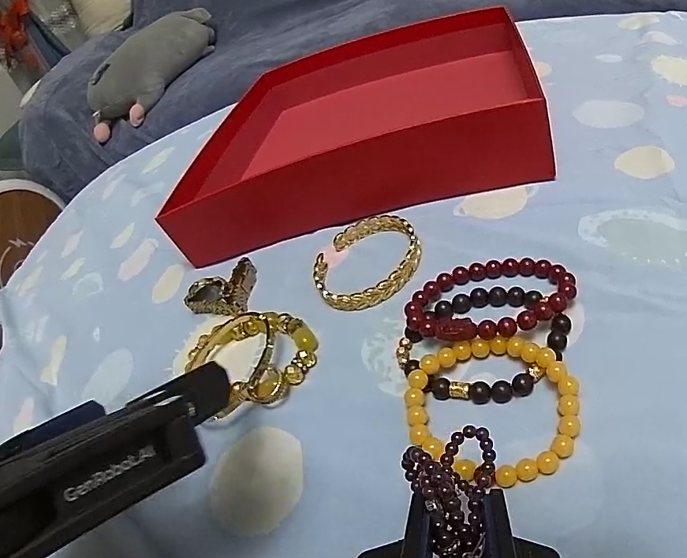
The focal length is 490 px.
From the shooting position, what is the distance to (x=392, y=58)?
0.44 m

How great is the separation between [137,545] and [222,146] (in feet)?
0.98

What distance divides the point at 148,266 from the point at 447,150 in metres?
0.25

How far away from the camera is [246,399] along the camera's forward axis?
0.728 ft

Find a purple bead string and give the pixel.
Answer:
[449, 537]

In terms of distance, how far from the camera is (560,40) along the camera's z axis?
1.327ft

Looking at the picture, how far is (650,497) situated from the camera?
118mm

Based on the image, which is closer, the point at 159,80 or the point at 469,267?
the point at 469,267

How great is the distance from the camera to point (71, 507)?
0.10 meters

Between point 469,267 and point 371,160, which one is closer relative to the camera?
point 469,267

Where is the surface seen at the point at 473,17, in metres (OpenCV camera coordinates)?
(0.101, -0.247, 0.395)

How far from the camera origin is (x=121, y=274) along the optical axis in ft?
1.31

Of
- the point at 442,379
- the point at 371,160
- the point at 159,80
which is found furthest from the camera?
the point at 159,80

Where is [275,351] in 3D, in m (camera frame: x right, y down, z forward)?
(-0.034, 0.035, 0.241)

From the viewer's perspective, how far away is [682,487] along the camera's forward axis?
0.12 m

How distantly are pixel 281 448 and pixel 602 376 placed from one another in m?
0.13

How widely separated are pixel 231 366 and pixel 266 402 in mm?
45

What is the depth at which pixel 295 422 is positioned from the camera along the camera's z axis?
0.20 m
